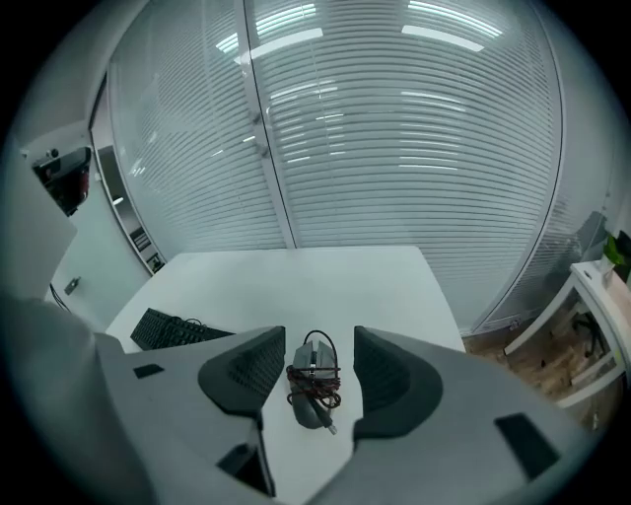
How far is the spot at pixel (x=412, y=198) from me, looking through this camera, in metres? It's about 0.377 m away.
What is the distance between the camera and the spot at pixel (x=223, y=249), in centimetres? Estimated at 58.9 cm.
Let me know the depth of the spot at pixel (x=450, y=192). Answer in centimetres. 33.6 cm, roughly.
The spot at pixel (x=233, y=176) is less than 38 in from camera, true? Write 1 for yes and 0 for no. 1
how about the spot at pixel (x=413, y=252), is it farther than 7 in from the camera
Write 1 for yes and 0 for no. 1
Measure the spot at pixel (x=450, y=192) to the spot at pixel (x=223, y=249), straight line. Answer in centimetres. That's roughly 86.1 cm.
